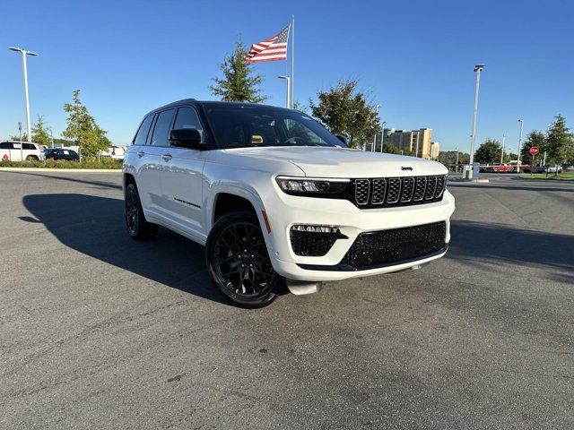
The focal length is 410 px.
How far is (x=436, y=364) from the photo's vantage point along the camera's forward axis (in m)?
2.74

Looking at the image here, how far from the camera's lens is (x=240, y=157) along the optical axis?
351cm

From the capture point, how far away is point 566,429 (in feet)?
6.91

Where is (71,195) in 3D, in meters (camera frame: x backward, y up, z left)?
(-11.51, 0.54, 6.10)

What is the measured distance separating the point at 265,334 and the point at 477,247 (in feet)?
14.0

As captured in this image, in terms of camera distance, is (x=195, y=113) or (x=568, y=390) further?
(x=195, y=113)

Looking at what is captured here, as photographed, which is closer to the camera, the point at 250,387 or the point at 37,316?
the point at 250,387

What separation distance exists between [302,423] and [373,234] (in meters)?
1.43

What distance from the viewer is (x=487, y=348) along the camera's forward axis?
2.96 meters

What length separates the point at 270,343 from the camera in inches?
117

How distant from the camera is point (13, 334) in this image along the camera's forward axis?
121 inches

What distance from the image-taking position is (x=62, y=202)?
10.2 m

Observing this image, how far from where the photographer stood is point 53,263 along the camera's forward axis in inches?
194

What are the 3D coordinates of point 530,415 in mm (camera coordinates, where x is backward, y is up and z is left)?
(-2225, -1095, -1330)

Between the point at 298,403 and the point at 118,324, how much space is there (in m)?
1.71

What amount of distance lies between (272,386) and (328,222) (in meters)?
1.16

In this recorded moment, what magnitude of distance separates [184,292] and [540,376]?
9.71 feet

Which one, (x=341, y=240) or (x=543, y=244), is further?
(x=543, y=244)

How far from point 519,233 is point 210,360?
655 cm

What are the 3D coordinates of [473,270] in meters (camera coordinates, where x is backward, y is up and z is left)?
(-4.90, -0.67, -2.25)

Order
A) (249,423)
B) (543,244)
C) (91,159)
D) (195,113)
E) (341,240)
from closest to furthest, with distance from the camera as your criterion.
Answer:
(249,423) < (341,240) < (195,113) < (543,244) < (91,159)

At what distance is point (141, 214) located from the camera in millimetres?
5859

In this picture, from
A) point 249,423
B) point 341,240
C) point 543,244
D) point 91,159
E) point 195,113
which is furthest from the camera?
point 91,159
